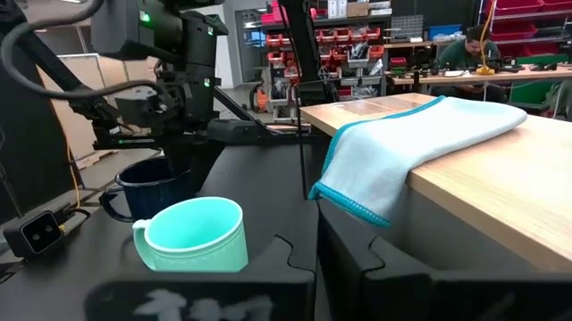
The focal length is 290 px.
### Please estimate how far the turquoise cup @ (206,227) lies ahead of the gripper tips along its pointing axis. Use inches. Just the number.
6.3

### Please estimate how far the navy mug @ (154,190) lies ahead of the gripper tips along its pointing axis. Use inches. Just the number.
9.0

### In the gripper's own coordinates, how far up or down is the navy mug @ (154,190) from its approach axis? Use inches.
4.1 down

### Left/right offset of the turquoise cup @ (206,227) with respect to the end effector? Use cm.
9.5 to the left

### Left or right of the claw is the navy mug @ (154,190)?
left

